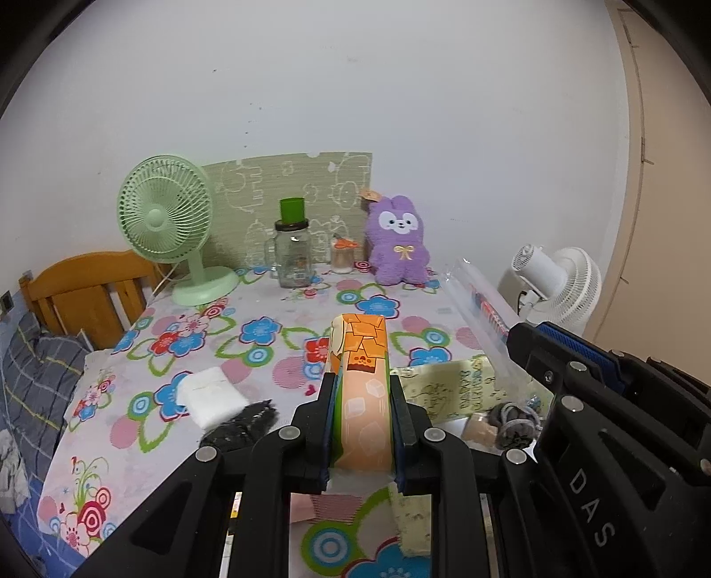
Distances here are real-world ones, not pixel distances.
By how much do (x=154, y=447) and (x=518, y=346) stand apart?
383 millimetres

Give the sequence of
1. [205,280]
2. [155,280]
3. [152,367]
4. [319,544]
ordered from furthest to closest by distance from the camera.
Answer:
1. [155,280]
2. [205,280]
3. [152,367]
4. [319,544]

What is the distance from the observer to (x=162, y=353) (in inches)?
15.17

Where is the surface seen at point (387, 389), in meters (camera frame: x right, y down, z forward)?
(0.011, 0.028, 0.096)

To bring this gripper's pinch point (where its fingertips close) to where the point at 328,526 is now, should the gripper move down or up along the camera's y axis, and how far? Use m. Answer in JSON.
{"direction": "down", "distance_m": 0.164}

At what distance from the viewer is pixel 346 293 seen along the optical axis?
570mm

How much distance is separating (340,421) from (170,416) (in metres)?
0.331

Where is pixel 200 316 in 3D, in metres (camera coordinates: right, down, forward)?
(-0.319, 0.011, 0.487)

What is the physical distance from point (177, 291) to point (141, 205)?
0.239 meters

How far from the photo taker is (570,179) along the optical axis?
2.109 feet

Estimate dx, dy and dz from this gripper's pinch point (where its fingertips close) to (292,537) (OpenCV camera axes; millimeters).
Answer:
(-60, 172, 51)

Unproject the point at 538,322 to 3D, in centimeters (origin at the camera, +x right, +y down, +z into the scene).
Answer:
(51.4, 3.3, 66.1)

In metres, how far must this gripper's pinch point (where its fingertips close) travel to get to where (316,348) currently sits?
0.296

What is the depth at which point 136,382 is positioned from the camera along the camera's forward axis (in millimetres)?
320

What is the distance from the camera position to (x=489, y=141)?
0.580 meters

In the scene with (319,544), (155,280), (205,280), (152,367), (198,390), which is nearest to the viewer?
(319,544)

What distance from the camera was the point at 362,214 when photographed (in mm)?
664

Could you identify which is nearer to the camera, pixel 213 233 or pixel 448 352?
pixel 448 352

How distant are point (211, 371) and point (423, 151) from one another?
0.660 metres

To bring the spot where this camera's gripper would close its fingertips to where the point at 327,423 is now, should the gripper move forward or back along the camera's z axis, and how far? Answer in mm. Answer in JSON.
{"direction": "back", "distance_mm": 47}

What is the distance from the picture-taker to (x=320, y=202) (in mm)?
635

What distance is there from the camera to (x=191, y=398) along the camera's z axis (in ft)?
0.932

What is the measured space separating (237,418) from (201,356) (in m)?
0.172

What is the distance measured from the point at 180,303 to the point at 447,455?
2.054 ft

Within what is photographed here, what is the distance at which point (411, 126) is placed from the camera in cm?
55.3

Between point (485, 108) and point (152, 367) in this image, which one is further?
point (485, 108)

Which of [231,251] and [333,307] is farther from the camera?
[231,251]
